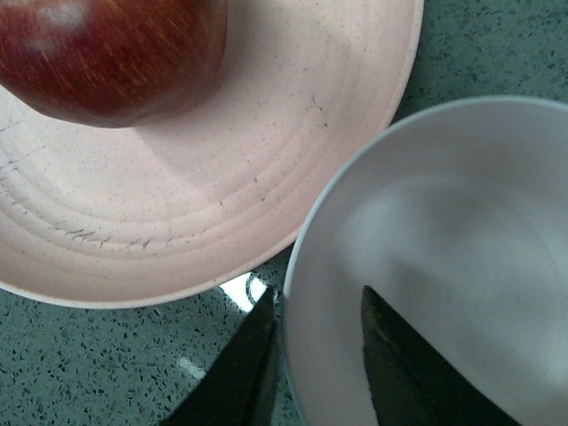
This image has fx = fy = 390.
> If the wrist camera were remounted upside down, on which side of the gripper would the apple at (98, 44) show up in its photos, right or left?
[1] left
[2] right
[2] right
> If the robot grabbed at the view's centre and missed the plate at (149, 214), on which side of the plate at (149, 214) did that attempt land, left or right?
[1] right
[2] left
[1] right
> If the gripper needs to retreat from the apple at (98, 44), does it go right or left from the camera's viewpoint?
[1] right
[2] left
[1] right
